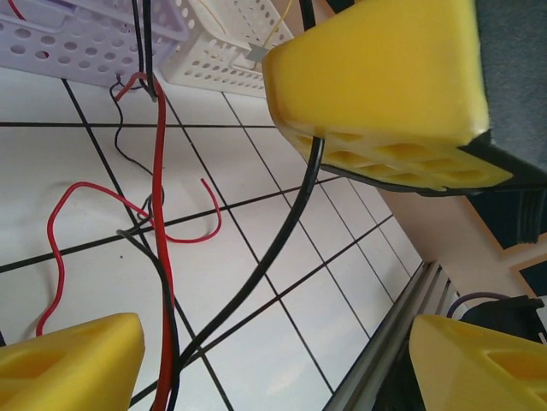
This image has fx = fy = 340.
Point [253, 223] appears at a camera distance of 352 mm.
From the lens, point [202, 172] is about 339 mm away.
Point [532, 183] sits 77 mm from the camera.
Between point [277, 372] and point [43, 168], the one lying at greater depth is point [277, 372].
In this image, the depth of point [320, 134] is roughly 70 mm.
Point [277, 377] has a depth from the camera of 273 mm.
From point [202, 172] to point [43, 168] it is 140 mm.
